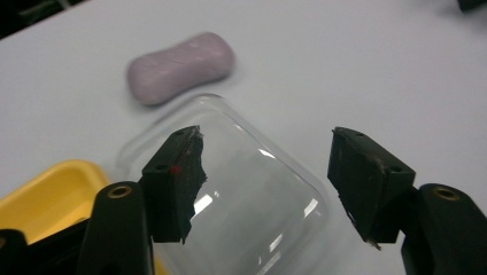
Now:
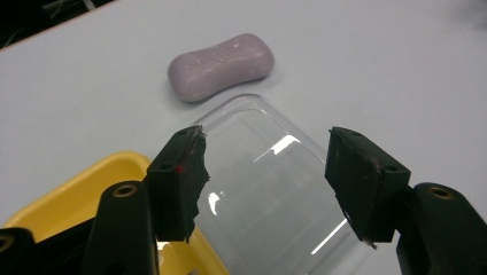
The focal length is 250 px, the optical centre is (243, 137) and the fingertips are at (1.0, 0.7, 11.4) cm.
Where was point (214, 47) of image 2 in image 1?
[171, 48]
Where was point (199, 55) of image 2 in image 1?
[156, 57]
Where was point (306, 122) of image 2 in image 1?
[269, 123]
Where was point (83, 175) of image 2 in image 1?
[29, 186]
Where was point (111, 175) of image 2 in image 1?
[59, 186]
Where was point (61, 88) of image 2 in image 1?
[19, 94]
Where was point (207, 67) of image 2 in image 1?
[164, 68]
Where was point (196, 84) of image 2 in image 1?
[154, 86]
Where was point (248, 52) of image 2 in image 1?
[207, 51]
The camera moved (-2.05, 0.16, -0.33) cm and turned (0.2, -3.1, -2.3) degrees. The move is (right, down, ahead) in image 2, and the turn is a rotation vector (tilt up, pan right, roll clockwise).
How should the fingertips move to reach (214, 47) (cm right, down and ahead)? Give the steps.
In image 1: (171, 48)
Lens distortion: small
With the camera's turn undone = (171, 48) rotated by (-0.2, 3.1, 2.3) degrees = (189, 48)
Disparity in x = 189 − 214 = -25 px
Pixels from centre = 189 − 243 = -54 px
Depth = (focal length × move right − pixels from centre × move ahead) ÷ disparity = (250 × (-2.05) − (-54) × (-0.33)) ÷ (-25) = (-512.5 − 17.82) ÷ (-25) = -530.32 ÷ (-25) = 21.2 cm
Right of the camera = (x − centre x) × depth ÷ focal length = (214 − 243) × 21.2 ÷ 250 = -2.5 cm
Down from the camera = (y − centre y) × depth ÷ focal length = (47 − 137) × 21.2 ÷ 250 = -7.6 cm
Offset = (right, down, depth) − fingertips = (-2.5, -7.6, 21.2) − (1.0, 0.7, 11.4) = (-3.5, -8.3, 9.8) cm
Between the fingers? no
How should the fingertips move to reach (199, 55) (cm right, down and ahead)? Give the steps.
In image 1: (156, 57)
Lens distortion: small
With the camera's turn undone = (156, 57) rotated by (-0.2, 3.1, 2.3) degrees = (174, 56)
Disparity in x = 174 − 199 = -25 px
Pixels from centre = 174 − 243 = -69 px
Depth = (focal length × move right − pixels from centre × move ahead) ÷ disparity = (250 × (-2.05) − (-69) × (-0.33)) ÷ (-25) = (-512.5 − 22.77) ÷ (-25) = -535.27 ÷ (-25) = 21.4 cm
Right of the camera = (x − centre x) × depth ÷ focal length = (199 − 243) × 21.4 ÷ 250 = -3.8 cm
Down from the camera = (y − centre y) × depth ÷ focal length = (55 − 137) × 21.4 ÷ 250 = -7.0 cm
Offset = (right, down, depth) − fingertips = (-3.8, -7.0, 21.4) − (1.0, 0.7, 11.4) = (-4.8, -7.7, 10.0) cm
Between the fingers? no
